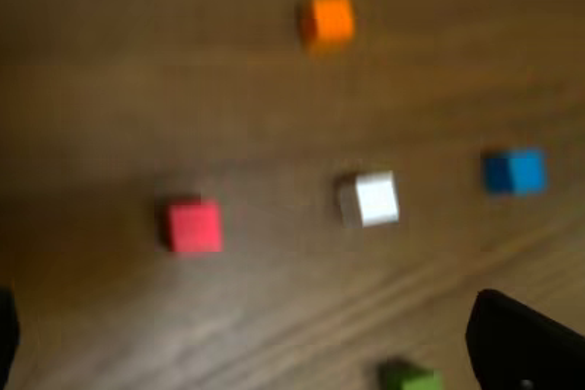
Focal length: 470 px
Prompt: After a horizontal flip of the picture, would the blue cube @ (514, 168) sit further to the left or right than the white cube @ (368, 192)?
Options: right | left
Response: left

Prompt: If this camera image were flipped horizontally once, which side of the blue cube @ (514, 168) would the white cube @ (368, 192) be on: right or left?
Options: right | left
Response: right

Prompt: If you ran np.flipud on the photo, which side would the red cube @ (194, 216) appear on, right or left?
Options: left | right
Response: left

